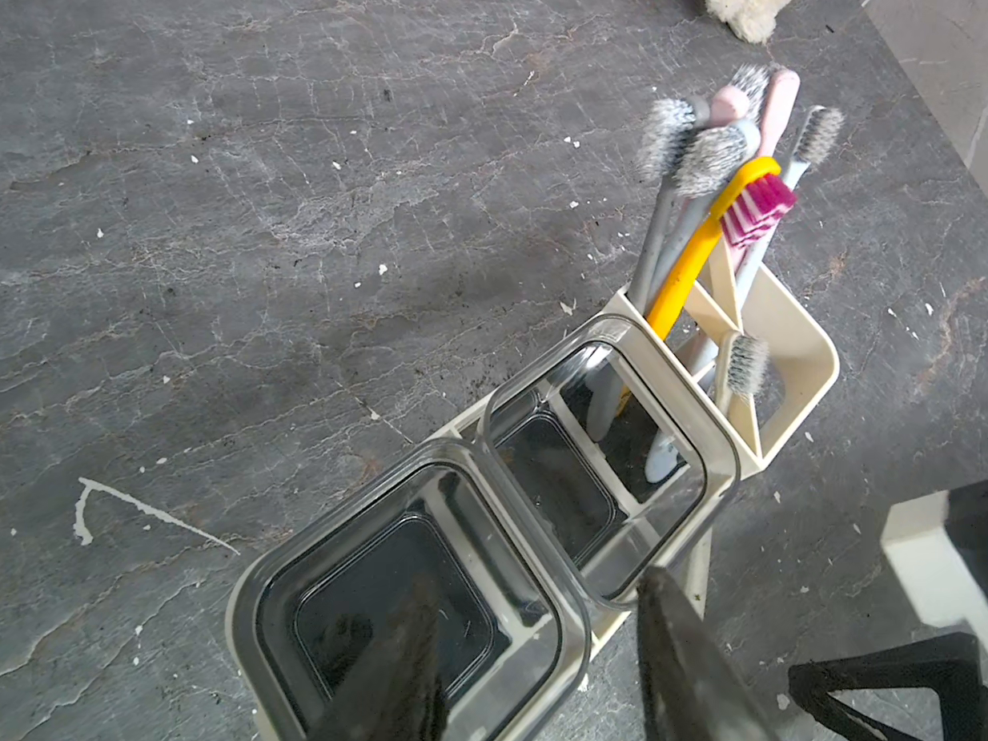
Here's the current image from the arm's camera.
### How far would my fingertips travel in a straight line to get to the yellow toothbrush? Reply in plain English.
The yellow toothbrush sits 13.8 centimeters from the gripper's fingertips.

